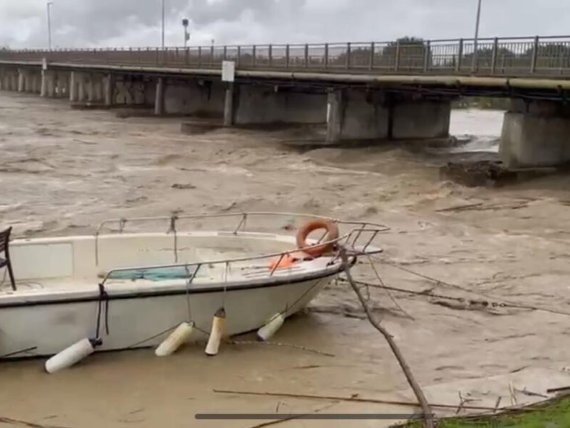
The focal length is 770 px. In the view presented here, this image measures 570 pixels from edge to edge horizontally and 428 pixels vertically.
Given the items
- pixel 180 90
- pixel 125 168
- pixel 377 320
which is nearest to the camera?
pixel 377 320

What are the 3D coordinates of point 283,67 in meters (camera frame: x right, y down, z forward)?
(-0.07, -7.52, 39.72)

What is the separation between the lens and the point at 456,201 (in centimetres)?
2286

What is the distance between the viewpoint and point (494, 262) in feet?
50.5

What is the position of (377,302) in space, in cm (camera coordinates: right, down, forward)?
(149, 144, 1245)

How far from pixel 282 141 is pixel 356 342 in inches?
1153

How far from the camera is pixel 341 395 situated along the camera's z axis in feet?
29.3

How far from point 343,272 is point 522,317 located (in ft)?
10.2

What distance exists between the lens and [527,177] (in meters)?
26.3

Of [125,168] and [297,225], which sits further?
[125,168]

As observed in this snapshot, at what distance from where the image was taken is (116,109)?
6434cm

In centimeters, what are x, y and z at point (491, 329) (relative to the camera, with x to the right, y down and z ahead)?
(305, 171, 1129)

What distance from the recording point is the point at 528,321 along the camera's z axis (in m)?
11.7

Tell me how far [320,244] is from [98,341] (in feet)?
11.3

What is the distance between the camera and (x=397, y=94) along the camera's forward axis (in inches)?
1554

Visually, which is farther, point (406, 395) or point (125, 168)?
point (125, 168)

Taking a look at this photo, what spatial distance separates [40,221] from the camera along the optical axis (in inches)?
739

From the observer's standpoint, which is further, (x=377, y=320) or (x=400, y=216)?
(x=400, y=216)

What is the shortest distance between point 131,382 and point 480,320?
17.8ft

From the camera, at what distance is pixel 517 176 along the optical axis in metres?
26.3

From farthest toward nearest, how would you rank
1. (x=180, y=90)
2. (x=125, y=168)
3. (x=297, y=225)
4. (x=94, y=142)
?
(x=180, y=90)
(x=94, y=142)
(x=125, y=168)
(x=297, y=225)

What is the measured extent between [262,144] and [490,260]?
76.2 feet

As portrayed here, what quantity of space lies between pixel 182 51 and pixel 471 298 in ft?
144
